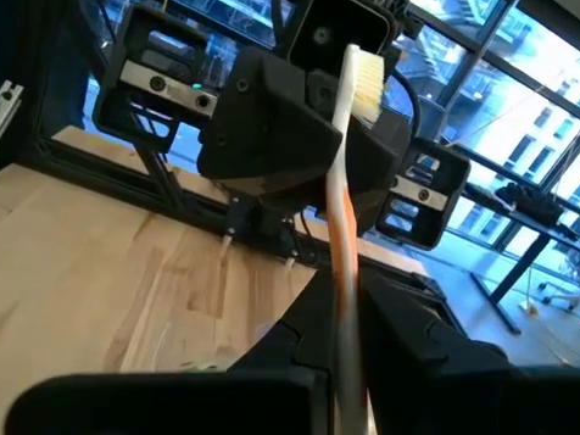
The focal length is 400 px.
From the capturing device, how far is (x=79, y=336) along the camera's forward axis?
37.2 centimetres

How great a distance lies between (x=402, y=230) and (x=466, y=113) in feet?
13.039

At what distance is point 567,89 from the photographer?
361.2 centimetres

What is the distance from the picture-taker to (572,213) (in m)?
3.900

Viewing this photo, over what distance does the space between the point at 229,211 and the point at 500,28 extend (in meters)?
3.761

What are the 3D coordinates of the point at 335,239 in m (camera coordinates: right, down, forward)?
(0.012, 0.006, 0.102)

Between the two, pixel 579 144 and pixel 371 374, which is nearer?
pixel 371 374

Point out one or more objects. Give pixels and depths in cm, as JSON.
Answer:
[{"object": "orange-handled toothbrush", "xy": [341, 229], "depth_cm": 10.2}]

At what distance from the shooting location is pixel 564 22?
3.281m

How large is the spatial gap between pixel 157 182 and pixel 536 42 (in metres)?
4.042

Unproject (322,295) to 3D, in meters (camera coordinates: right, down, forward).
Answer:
(0.007, 0.017, 0.086)

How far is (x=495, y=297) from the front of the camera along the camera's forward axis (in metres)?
3.214

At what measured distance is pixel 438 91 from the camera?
142.58 inches

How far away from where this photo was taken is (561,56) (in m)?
3.477

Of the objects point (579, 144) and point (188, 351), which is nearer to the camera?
point (188, 351)

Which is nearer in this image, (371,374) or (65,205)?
(371,374)

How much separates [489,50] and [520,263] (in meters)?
1.930

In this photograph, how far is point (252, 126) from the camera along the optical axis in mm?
157
